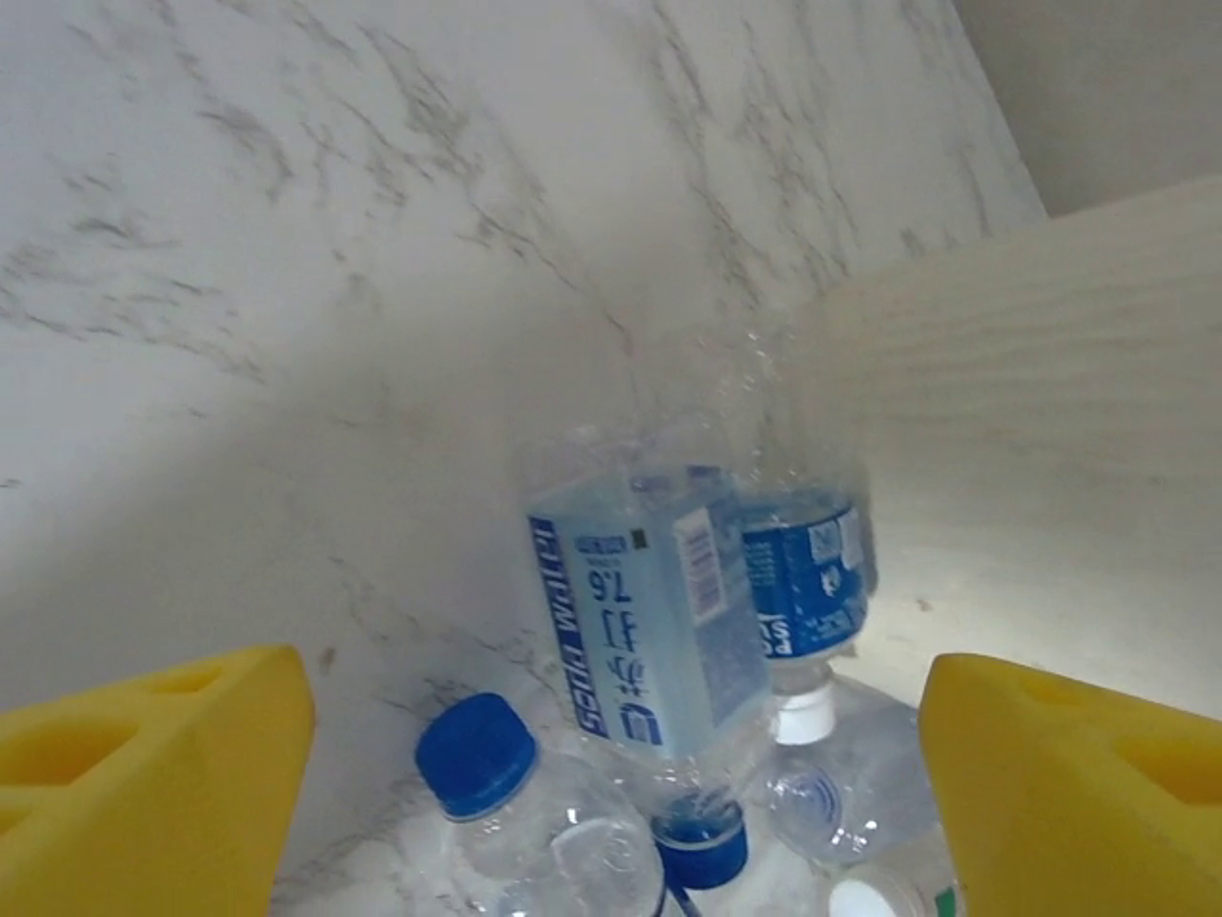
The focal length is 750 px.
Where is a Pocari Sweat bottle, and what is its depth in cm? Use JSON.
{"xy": [548, 841], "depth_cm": 24.9}
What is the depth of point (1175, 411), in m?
0.210
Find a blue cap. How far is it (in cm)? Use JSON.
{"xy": [478, 753], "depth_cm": 20.1}
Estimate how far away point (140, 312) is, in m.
0.176
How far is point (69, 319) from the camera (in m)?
0.167
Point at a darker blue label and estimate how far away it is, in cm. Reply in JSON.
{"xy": [808, 583], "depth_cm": 25.4}
